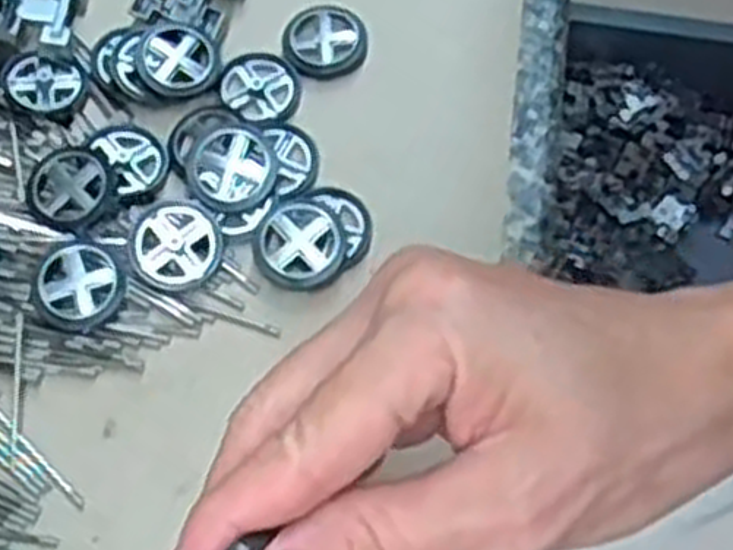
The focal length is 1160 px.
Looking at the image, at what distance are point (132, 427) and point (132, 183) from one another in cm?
7.6

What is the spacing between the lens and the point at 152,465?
0.321 meters

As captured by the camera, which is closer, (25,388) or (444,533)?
(444,533)

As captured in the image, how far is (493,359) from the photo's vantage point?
232 millimetres

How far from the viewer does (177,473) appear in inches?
12.63

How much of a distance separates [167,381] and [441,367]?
122mm

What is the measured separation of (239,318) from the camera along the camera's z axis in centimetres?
34.1

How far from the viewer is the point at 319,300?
0.344 meters

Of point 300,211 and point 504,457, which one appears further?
point 300,211

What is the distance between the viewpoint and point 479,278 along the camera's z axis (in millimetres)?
242

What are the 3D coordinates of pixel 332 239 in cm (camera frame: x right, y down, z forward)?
(-1.0, -1.1, 34.1)

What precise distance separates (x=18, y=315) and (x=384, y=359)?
0.470ft

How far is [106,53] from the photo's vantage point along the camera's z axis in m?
0.375

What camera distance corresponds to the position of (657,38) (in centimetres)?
98.6

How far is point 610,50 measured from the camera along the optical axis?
100.1cm

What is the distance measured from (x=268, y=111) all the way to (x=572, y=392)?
171mm

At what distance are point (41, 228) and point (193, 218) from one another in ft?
0.152

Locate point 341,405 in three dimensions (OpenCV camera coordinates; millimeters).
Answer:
(-5, 26, 233)

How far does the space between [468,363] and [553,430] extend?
2.1 cm

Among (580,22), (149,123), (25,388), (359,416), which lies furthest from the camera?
(580,22)

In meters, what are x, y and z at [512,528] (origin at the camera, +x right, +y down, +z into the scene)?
(0.028, 0.049, 0.235)

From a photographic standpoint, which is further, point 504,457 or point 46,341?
point 46,341

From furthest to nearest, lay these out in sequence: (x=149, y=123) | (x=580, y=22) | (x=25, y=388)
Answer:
(x=580, y=22)
(x=149, y=123)
(x=25, y=388)
